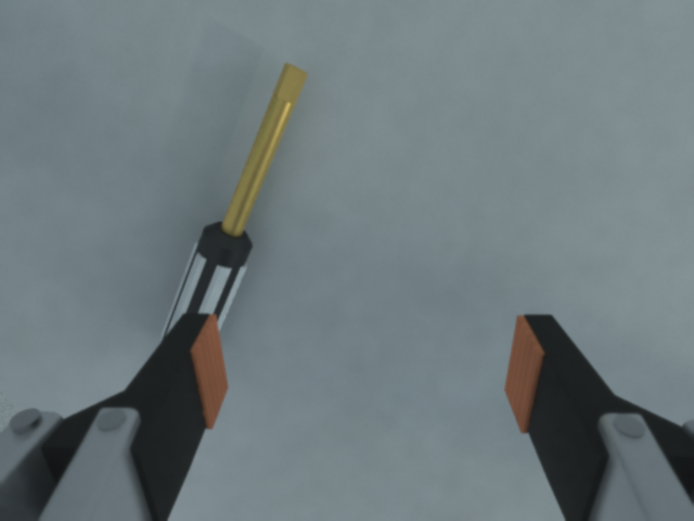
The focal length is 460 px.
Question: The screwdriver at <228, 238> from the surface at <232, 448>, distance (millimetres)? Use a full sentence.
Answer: Taking depth into account, the screwdriver at <228, 238> and the surface at <232, 448> are 114 millimetres apart.

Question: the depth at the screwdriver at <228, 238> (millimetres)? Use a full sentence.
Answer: The screwdriver at <228, 238> is at a depth of 158 millimetres.

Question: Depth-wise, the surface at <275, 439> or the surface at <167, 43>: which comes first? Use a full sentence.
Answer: Comparing the surface at <275, 439> and the surface at <167, 43>, the smaller distance from the camera belongs to the surface at <167, 43>.

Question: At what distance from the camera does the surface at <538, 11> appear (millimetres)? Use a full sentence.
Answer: The picture puts the surface at <538, 11> at a depth of 142 millimetres.

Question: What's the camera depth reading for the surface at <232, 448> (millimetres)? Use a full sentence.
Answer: The surface at <232, 448> has a depth from the camera of 218 millimetres.

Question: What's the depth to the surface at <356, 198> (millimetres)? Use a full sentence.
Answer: In camera coordinates, the surface at <356, 198> has a depth of 168 millimetres.

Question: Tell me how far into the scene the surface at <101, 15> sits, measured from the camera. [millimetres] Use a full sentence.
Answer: The surface at <101, 15> has a depth from the camera of 146 millimetres.

